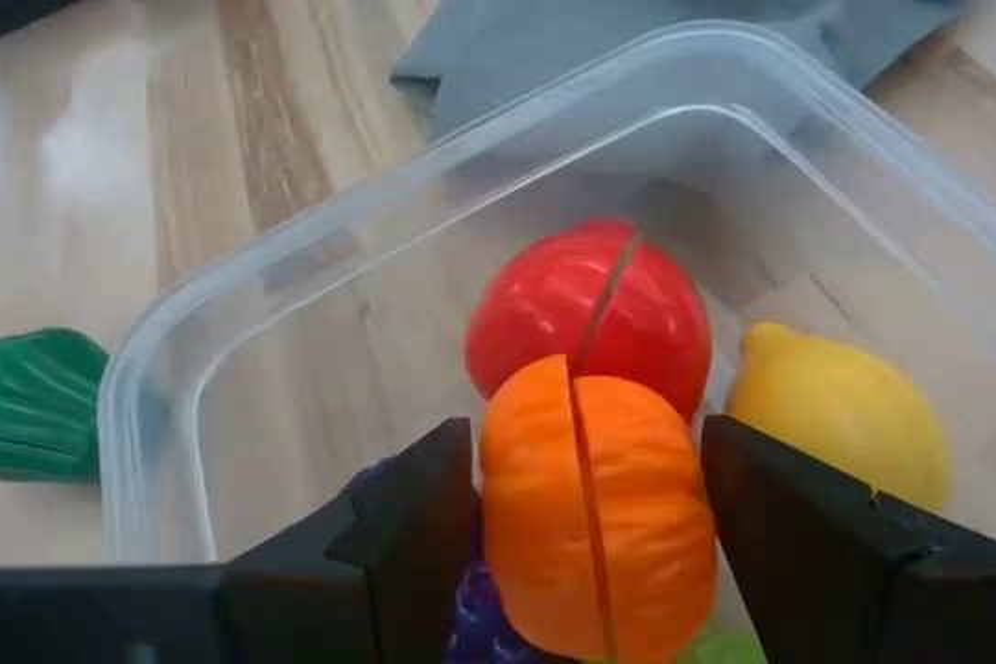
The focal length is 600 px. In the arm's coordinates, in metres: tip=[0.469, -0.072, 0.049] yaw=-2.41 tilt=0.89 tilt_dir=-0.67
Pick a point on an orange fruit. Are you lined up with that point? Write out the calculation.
Orange fruit: at (598, 517)
Where the gripper would land, going straight down: (589, 437)
Offset right in the image ≈ 0.002 m
Offset up in the image ≈ -0.017 m
Image right, in the arm's axes = (cos(yaw), sin(yaw)) = (cos(-2.41), sin(-2.41)) = (-0.744, -0.668)
Image up, in the arm's axes = (-sin(yaw), cos(yaw)) = (0.668, -0.744)
Move = offset right × image right + offset up × image up = 0.002 × (-0.744, -0.668) + (-0.017) × (0.668, -0.744) = (-0.013, 0.011) m
New position = tip + move = (0.469, -0.072) + (-0.013, 0.011) = (0.456, -0.061) m
Distance to move = √((-0.013)² + 0.011²) = 0.017 m
Lined up (within 0.02 m)? 0.017 < 0.02, so yes
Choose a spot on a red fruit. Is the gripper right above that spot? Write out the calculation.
Red fruit: at (589, 314)
Where the gripper would land, going straight down: (589, 437)
Offset right in the image ≈ 0.001 m
Offset up in the image ≈ 0.029 m
Image right, in the arm's axes = (cos(yaw), sin(yaw)) = (cos(-2.41), sin(-2.41)) = (-0.744, -0.668)
Image up, in the arm's axes = (-sin(yaw), cos(yaw)) = (0.668, -0.744)
Move = offset right × image right + offset up × image up = 0.001 × (-0.744, -0.668) + 0.029 × (0.668, -0.744) = (0.019, -0.022) m
New position = tip + move = (0.469, -0.072) + (0.019, -0.022) = (0.488, -0.094) m
Distance to move = √(0.019² + (-0.022)²) = 0.029 m
Lined up (within 0.02 m)? 0.029 ≥ 0.02, so no
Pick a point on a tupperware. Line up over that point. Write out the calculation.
Tupperware: at (181, 351)
Where the gripper would land, going straight down: (589, 437)
Offset right in the image ≈ -0.090 m
Offset up in the image ≈ 0.024 m
Image right, in the arm's axes = (cos(yaw), sin(yaw)) = (cos(-2.41), sin(-2.41)) = (-0.744, -0.668)
Image up, in the arm's axes = (-sin(yaw), cos(yaw)) = (0.668, -0.744)
Move = offset right × image right + offset up × image up = -0.090 × (-0.744, -0.668) + 0.024 × (0.668, -0.744) = (0.083, 0.042) m
New position = tip + move = (0.469, -0.072) + (0.083, 0.042) = (0.552, -0.030) m
Distance to move = √(0.083² + 0.042²) = 0.093 m
Lined up already (within 0.02 m)? 0.093 ≥ 0.02, so no
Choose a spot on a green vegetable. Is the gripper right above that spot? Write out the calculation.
Green vegetable: at (23, 404)
Where the gripper would land, going straight down: (589, 437)
Offset right in the image ≈ -0.169 m
Offset up in the image ≈ 0.030 m
Image right, in the arm's axes = (cos(yaw), sin(yaw)) = (cos(-2.41), sin(-2.41)) = (-0.744, -0.668)
Image up, in the arm's axes = (-sin(yaw), cos(yaw)) = (0.668, -0.744)
Move = offset right × image right + offset up × image up = -0.169 × (-0.744, -0.668) + 0.030 × (0.668, -0.744) = (0.146, 0.091) m
New position = tip + move = (0.469, -0.072) + (0.146, 0.091) = (0.615, 0.019) m
Distance to move = √(0.146² + 0.091²) = 0.172 m
Lined up (within 0.02 m)? 0.172 ≥ 0.02, so no
